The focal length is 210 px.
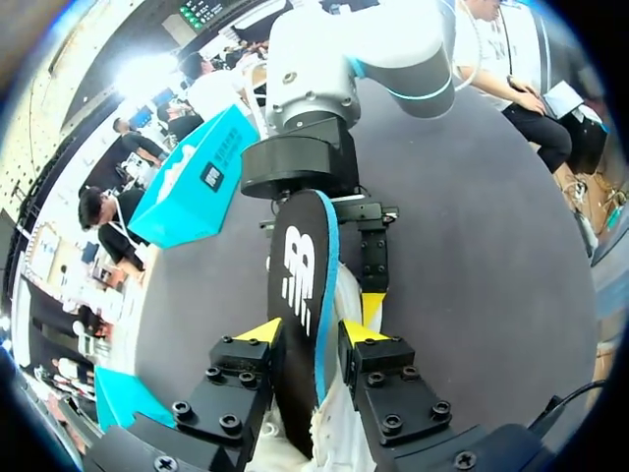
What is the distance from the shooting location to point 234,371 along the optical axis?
69 mm

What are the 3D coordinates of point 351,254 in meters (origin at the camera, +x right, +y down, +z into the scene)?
(0.048, 0.017, 0.256)

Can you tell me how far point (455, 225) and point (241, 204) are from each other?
392 mm

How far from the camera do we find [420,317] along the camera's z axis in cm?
18.4

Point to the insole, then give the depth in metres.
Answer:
[294,275], 0.118 metres

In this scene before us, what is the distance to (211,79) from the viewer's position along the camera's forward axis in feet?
3.14

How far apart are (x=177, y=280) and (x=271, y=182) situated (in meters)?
0.42

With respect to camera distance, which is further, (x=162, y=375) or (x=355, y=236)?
(x=162, y=375)

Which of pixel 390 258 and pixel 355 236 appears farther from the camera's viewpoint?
pixel 355 236

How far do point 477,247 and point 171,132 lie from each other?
2136 mm

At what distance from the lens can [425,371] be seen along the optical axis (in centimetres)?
15.3

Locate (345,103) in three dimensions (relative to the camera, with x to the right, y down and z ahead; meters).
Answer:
(0.029, -0.121, 0.154)

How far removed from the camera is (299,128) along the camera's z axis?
15.4 cm

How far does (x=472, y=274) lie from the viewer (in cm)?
17.5

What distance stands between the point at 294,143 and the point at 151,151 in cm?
268.1

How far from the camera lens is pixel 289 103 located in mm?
153

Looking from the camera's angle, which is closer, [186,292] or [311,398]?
[311,398]

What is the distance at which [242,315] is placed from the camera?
0.28m
